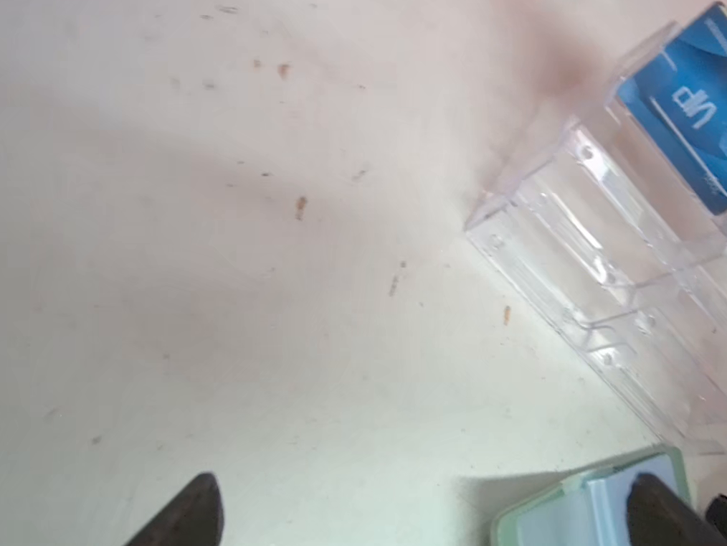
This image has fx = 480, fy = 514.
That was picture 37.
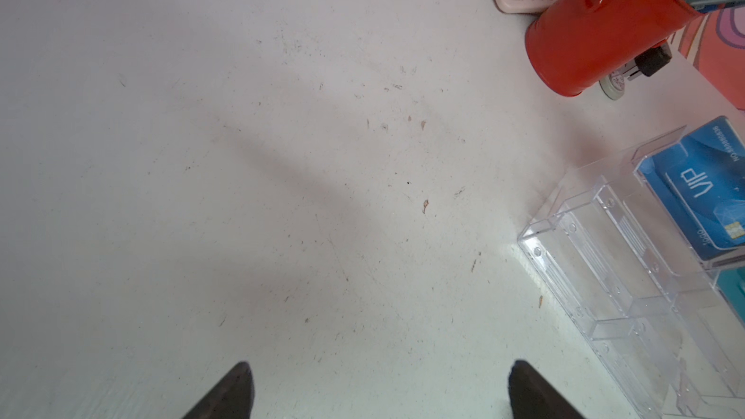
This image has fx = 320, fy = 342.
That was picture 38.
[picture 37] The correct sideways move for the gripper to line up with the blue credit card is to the right.
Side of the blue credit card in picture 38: right.
